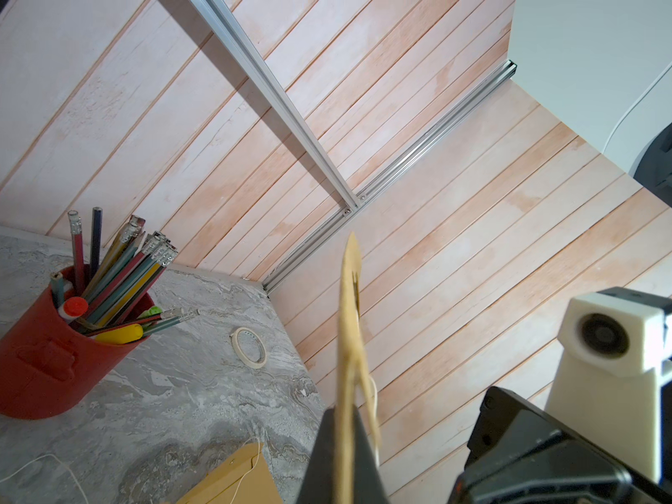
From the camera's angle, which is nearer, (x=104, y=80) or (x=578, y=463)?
(x=578, y=463)

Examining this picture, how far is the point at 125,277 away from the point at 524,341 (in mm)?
802

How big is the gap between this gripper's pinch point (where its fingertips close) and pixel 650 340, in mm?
146

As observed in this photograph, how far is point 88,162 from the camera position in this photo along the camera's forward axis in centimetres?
40.0

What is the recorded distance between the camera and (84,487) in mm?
270

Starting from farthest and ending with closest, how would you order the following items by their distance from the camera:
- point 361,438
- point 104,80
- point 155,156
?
1. point 155,156
2. point 104,80
3. point 361,438

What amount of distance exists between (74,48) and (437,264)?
770 millimetres

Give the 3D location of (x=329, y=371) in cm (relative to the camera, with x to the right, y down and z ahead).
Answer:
(-1.7, 32.6, 81.6)

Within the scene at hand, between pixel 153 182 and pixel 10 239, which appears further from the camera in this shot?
pixel 153 182

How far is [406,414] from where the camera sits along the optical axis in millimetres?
735

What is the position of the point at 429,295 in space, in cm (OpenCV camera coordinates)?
(25.7, 11.3, 77.2)

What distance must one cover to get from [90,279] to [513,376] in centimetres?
82.5

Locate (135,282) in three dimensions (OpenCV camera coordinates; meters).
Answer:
(-0.202, 0.029, 0.289)

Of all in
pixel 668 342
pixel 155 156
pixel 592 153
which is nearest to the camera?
pixel 668 342

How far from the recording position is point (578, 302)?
0.145m

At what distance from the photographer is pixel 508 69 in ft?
2.584

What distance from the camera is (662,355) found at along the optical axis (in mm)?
127

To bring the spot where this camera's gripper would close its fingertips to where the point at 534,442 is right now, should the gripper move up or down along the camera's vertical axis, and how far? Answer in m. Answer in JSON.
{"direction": "down", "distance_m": 0.040}

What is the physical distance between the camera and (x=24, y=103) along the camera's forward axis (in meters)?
0.325

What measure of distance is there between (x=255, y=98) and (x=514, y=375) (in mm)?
798

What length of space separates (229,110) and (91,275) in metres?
0.308

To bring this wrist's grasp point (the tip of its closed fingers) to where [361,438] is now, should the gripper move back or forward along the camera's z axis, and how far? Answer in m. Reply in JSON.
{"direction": "back", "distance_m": 0.018}

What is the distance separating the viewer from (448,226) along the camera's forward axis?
2.578ft

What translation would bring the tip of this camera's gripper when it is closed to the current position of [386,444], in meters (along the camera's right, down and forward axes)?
(0.133, 0.424, 0.640)

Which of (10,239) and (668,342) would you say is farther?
(10,239)

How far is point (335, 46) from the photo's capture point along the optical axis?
49.6 cm

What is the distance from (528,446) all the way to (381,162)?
29.92 inches
